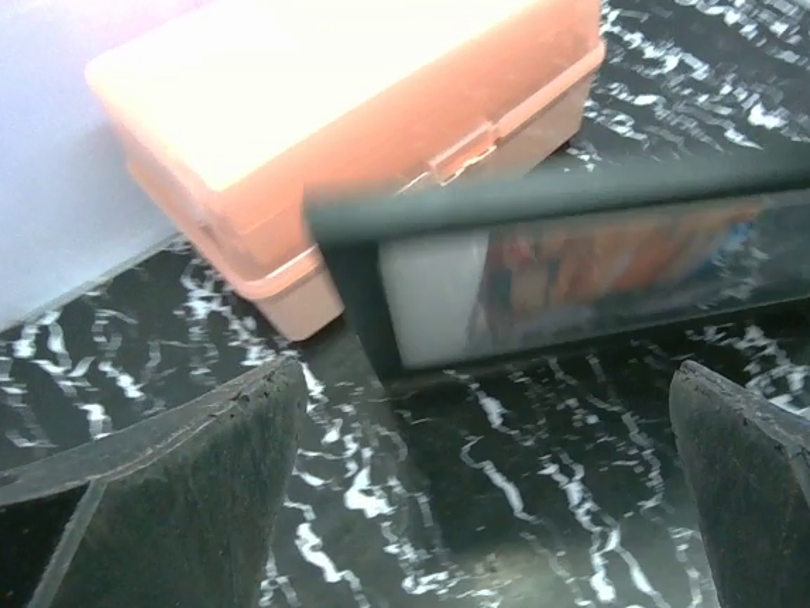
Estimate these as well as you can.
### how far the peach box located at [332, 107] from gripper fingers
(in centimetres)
33.7

